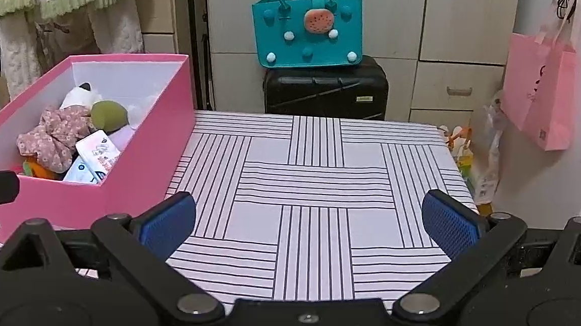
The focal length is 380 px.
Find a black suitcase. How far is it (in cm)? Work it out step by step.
Pixel: (327, 89)
Opposite edges: (263, 83), (388, 88)
Size in pixels = sqrt((388 - 263)^2 + (88 - 83)^2) = 125 px
True size: about 35.8 cm
Depth = focal length * true size / size in pixels = 380 * 35.8 / 125 = 108.8 cm
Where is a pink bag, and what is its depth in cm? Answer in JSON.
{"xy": [541, 89], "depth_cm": 86.9}
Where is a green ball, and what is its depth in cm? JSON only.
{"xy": [108, 113], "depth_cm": 43.6}
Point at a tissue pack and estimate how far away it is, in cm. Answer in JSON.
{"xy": [98, 152], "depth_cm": 38.9}
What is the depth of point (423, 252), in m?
0.35
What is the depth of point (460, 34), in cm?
119.3
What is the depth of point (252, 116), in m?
0.58
